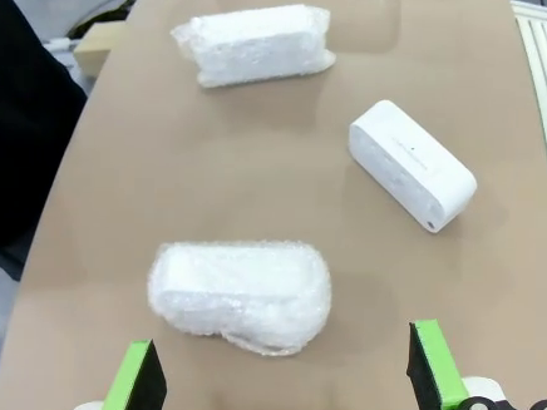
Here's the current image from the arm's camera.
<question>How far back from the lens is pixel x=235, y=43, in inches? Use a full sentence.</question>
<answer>Along the camera's viewing axis, pixel x=235, y=43 is 19.6 in out.</answer>
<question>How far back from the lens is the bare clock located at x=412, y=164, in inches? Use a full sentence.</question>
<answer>Along the camera's viewing axis, the bare clock located at x=412, y=164 is 16.3 in out.</answer>
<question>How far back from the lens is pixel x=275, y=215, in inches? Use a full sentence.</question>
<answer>Along the camera's viewing axis, pixel x=275, y=215 is 19.0 in out.</answer>
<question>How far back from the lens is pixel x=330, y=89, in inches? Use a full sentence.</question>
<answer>Along the camera's viewing axis, pixel x=330, y=89 is 21.7 in out.</answer>
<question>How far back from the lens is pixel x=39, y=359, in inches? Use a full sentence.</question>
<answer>Along the camera's viewing axis, pixel x=39, y=359 is 16.9 in out.</answer>
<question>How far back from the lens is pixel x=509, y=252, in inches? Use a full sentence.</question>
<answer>Along the camera's viewing axis, pixel x=509, y=252 is 17.3 in out.</answer>
